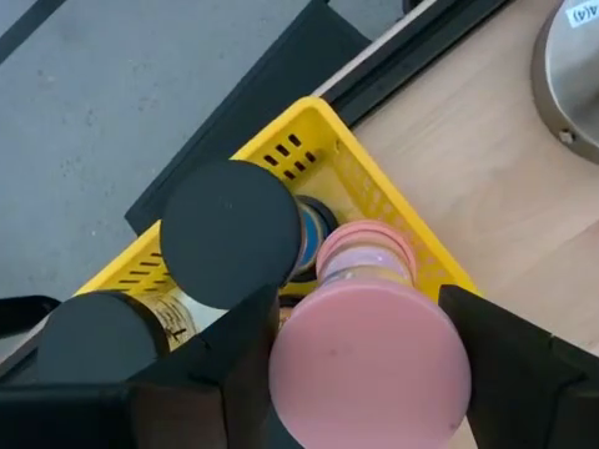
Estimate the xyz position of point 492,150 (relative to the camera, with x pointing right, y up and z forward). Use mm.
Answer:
(97, 37, 199)

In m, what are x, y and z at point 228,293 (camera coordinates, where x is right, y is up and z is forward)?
(-0.020, -0.020, 0.118)

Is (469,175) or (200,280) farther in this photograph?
(469,175)

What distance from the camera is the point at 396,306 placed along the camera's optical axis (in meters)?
0.078

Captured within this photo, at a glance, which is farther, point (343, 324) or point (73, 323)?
point (73, 323)

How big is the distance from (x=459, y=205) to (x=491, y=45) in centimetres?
8.3

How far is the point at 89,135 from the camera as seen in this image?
1.296 metres

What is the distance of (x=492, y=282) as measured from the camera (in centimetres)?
19.6

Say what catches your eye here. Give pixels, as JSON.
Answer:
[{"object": "yellow tray", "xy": [331, 142]}, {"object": "blue roll", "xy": [317, 231]}]

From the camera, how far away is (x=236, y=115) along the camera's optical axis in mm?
641

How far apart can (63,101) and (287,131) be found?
1.418 meters

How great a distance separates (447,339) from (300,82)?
590mm

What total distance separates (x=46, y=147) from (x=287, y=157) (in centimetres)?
141.3

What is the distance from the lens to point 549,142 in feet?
0.634

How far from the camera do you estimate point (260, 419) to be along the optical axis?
0.284ft

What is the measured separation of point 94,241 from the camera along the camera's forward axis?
1269 millimetres

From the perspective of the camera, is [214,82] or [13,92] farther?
[13,92]

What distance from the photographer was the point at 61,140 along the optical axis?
1.321m
